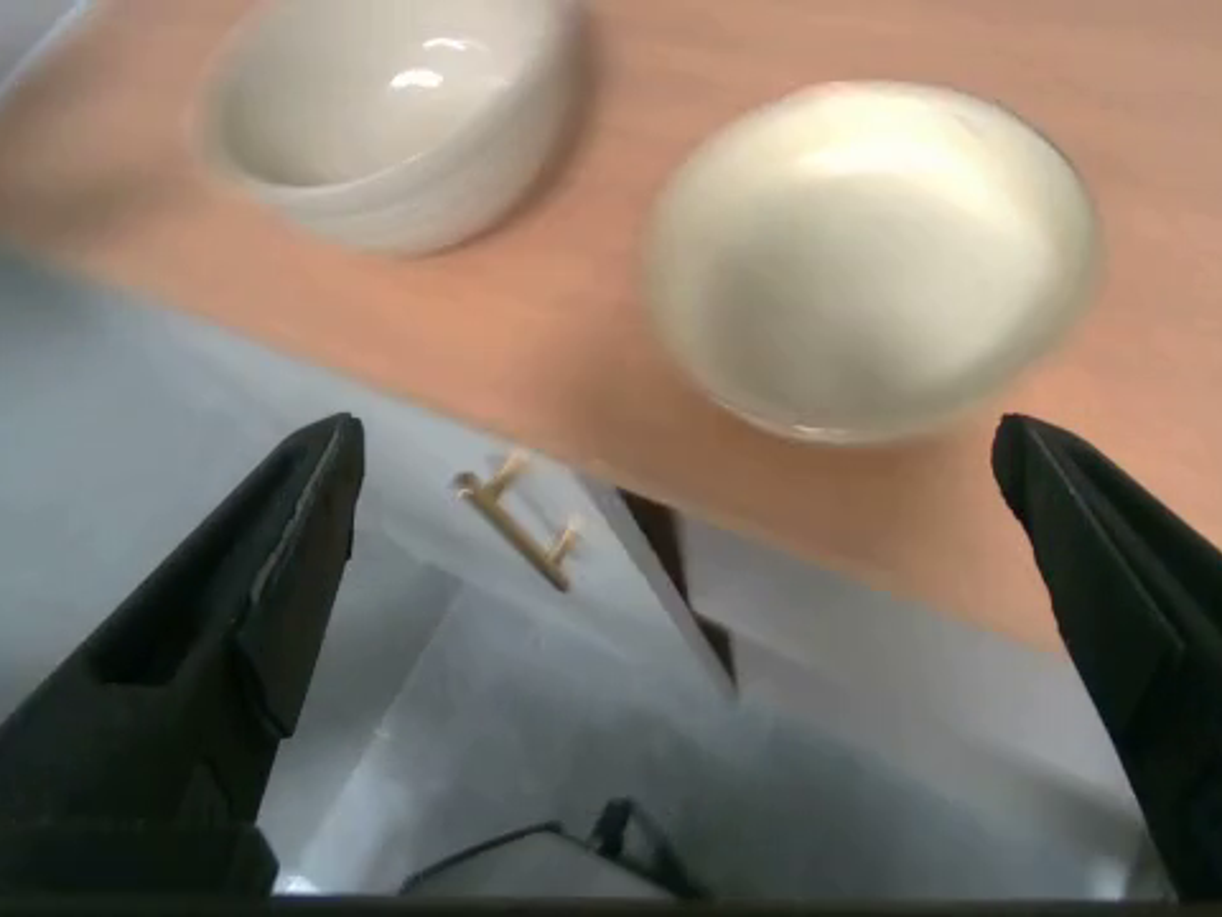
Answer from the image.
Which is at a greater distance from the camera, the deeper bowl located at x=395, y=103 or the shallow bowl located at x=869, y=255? Probably the deeper bowl.
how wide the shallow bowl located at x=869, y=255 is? roughly 15.2 centimeters
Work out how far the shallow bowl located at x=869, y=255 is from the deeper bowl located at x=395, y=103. It comes to 21.6 centimeters.
